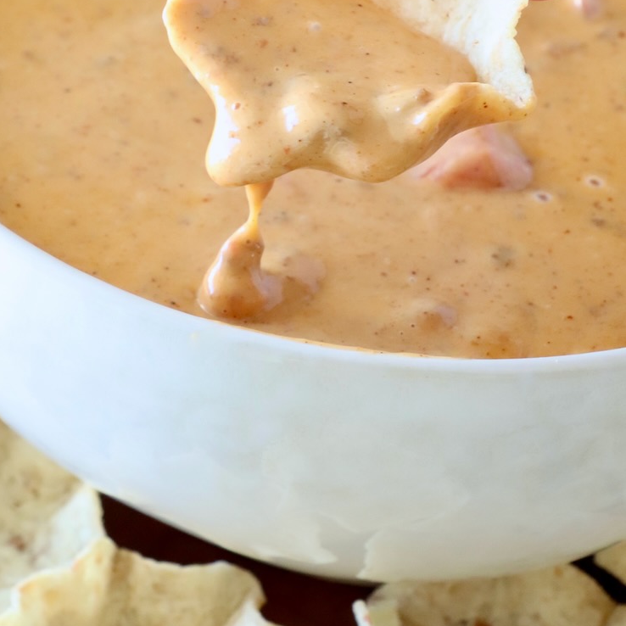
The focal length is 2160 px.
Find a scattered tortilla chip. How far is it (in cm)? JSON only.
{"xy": [340, 32], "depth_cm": 30.6}
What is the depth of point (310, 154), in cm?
28.8
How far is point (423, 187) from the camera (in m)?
0.326
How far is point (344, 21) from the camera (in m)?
0.308
